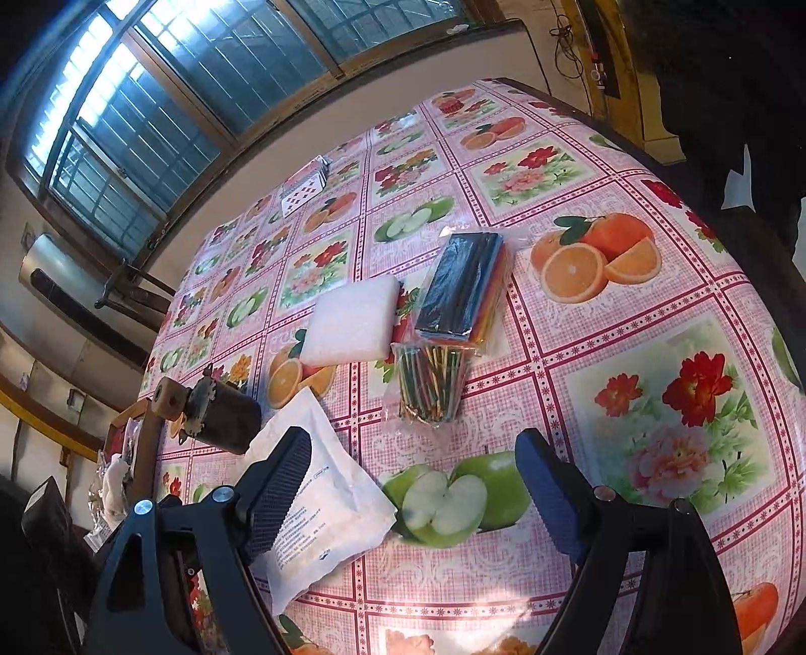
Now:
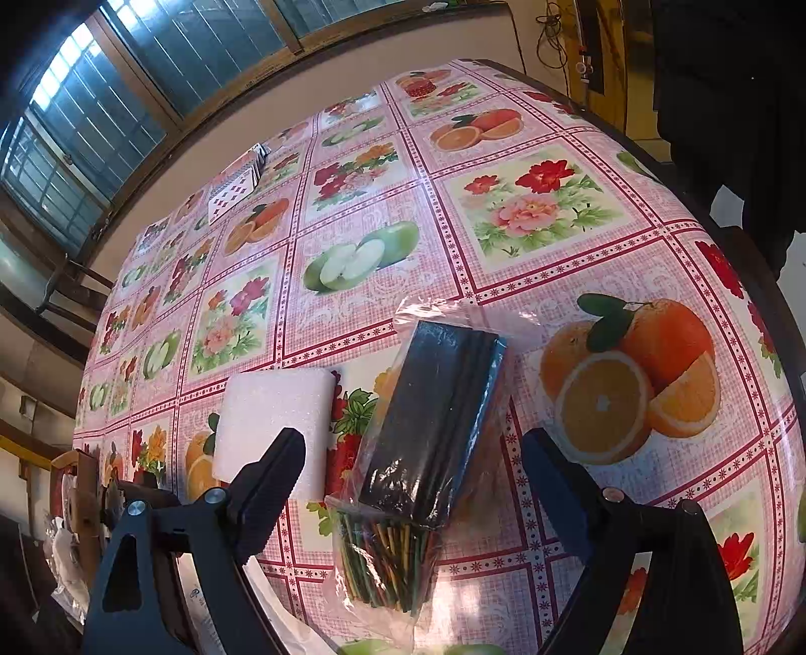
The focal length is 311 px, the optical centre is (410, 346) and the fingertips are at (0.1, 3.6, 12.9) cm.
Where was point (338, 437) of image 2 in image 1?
[401, 317]
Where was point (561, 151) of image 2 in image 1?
[550, 140]
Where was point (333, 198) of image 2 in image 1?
[391, 188]
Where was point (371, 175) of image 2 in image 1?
[418, 171]
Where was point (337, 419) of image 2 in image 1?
[401, 307]
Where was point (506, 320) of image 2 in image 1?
[508, 236]
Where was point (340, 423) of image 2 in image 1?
[402, 309]
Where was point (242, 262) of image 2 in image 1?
[322, 235]
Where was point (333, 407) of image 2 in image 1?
[398, 301]
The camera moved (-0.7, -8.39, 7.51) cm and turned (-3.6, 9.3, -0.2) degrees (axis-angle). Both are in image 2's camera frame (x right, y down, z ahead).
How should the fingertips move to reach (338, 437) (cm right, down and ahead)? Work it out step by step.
Match in image 1: (401, 317)
Lens distortion: small
Corrected for the turn = (401, 317) rotated by (3.6, -9.3, 0.2) degrees = (350, 296)
Parallax in y = 296 - 437 = -141 px
Pixels from centre = 296 - 346 = -50 px
Depth = (focal length · move down - pixels from centre · move ahead) / parallax = (311 · (-8.39) - (-50) · 7.51) / (-141) = (-2609.29 - (-375.5)) / (-141) = -2233.79 / (-141) = 15.8 cm
Right of the camera ≈ -3.9 cm
Down from the camera ≈ 4.9 cm
From the fingertips = (right, down, depth) - fingertips = (-3.9, 4.9, 15.8) - (0.1, 3.6, 12.9) = (-4.0, 1.3, 2.9) cm
Between the fingers? no
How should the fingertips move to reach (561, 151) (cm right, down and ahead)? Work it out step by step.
Match in image 1: (550, 140)
Lens distortion: too large to triangulate
Depth ≈ 17.9 cm
Right of the camera ≈ 11.4 cm
Down from the camera ≈ -14.7 cm
From the fingertips = (right, down, depth) - fingertips = (11.4, -14.7, 17.9) - (0.1, 3.6, 12.9) = (11.3, -18.3, 5.0) cm
Between the fingers? no
